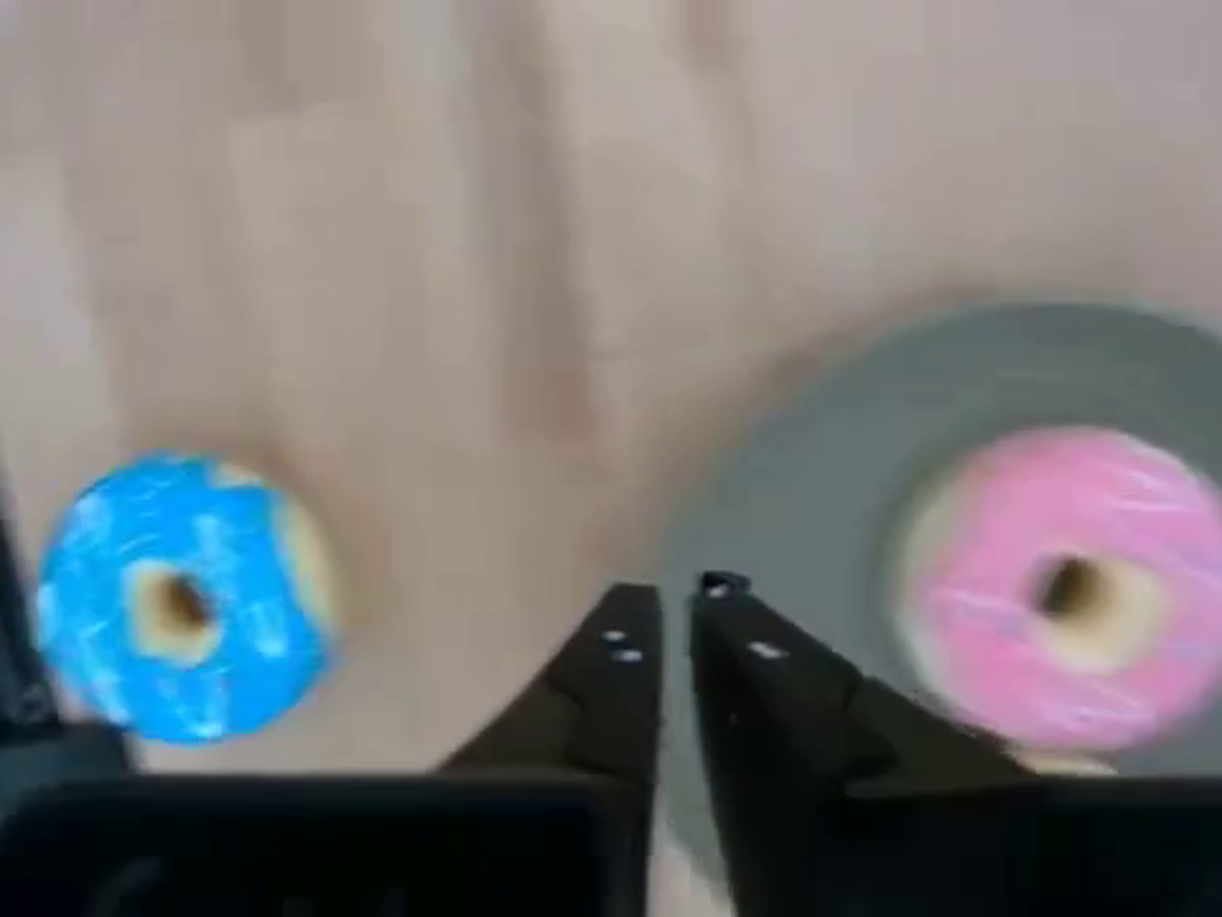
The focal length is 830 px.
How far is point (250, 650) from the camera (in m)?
0.222
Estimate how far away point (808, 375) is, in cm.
22.4
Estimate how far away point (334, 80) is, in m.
0.217
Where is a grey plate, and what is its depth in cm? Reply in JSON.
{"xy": [986, 373], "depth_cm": 22.0}
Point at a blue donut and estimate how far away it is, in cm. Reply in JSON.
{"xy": [171, 523], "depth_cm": 21.5}
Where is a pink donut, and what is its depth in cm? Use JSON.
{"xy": [1078, 495], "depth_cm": 18.8}
